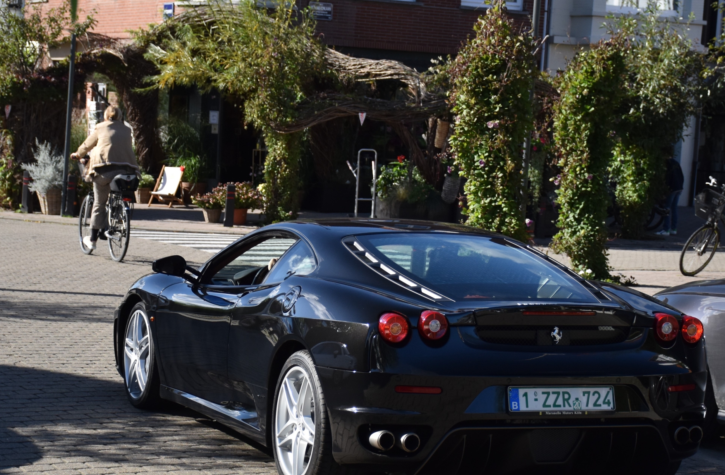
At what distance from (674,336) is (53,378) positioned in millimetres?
4520

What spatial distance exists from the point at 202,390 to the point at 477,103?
8474mm

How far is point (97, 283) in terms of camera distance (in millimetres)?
13040

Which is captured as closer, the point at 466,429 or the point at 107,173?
the point at 466,429

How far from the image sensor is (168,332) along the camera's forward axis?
663 cm

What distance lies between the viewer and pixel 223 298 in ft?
20.3

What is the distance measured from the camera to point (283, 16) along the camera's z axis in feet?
70.0

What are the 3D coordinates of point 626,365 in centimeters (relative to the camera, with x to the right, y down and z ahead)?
(116, 56, 495)

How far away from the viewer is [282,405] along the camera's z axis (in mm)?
5368

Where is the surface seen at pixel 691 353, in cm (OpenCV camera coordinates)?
(155, 55, 525)

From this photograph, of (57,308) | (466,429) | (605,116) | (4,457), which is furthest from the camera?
(605,116)

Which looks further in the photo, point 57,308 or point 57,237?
point 57,237

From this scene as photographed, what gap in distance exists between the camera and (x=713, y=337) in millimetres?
6583

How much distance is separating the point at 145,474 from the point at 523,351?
204 cm

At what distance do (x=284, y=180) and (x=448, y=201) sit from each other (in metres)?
3.58

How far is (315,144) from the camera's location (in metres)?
25.5

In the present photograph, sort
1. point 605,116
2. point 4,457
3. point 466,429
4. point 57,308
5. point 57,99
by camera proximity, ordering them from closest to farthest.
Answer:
point 466,429, point 4,457, point 57,308, point 605,116, point 57,99

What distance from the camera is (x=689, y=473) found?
6.08m

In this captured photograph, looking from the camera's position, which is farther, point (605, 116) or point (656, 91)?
point (656, 91)

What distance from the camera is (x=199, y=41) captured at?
23.6m

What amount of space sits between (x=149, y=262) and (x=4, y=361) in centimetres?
688

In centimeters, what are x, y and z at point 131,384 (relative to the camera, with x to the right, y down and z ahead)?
(-145, 92, 715)

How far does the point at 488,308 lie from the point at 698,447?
159 cm
